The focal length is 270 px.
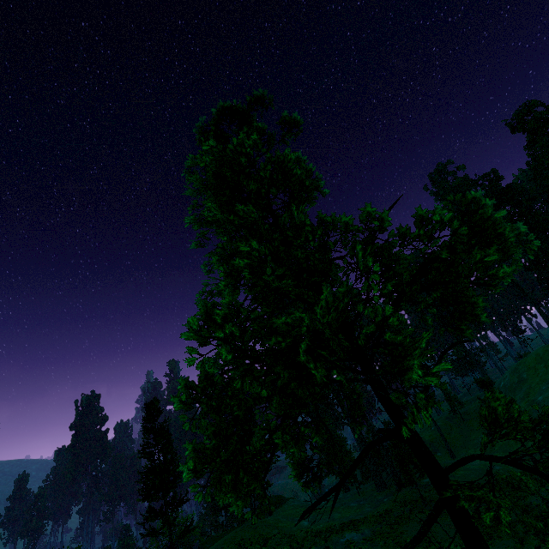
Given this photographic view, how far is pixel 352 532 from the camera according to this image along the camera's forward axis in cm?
2669

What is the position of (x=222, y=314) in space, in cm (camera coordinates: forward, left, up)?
(361, 68, -52)

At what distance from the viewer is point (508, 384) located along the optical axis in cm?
5022

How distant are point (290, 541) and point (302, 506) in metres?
11.6

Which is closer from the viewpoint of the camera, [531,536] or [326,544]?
[531,536]

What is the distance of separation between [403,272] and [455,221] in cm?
151

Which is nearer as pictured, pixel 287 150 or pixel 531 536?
pixel 287 150

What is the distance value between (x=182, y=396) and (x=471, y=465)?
141 ft

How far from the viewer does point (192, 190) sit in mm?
9953

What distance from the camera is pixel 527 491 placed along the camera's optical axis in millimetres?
5785

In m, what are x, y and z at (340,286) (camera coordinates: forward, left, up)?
(45.22, -10.81, -1.91)

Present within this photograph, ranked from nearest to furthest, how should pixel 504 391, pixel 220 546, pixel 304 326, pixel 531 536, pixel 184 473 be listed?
1. pixel 304 326
2. pixel 184 473
3. pixel 531 536
4. pixel 220 546
5. pixel 504 391

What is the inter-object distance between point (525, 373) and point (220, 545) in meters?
54.3

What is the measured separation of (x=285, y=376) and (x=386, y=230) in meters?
2.97

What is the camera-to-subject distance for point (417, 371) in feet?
8.21

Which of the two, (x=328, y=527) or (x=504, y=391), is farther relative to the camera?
(x=504, y=391)

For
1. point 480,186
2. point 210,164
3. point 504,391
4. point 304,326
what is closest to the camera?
point 304,326

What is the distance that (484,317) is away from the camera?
18.0 feet

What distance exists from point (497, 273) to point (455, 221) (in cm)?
108

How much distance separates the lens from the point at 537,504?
19.1 meters

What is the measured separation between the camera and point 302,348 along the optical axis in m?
3.67

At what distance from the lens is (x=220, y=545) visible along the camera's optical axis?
2856cm

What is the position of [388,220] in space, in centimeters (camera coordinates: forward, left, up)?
(456, -189, 90)
